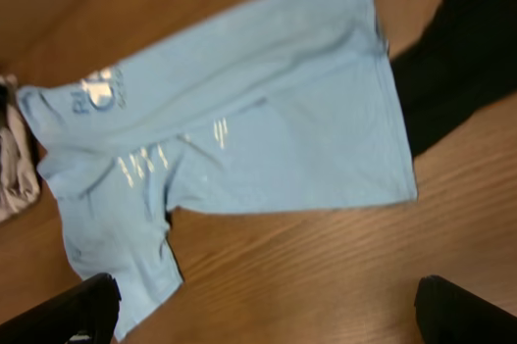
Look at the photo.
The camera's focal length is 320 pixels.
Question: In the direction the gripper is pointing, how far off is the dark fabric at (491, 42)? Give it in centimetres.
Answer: 29.2cm from the fingertips.

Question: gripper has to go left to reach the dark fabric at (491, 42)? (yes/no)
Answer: no

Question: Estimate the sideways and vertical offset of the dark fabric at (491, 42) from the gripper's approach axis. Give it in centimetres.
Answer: It's 23.5cm right and 6.1cm up in the gripper's frame.

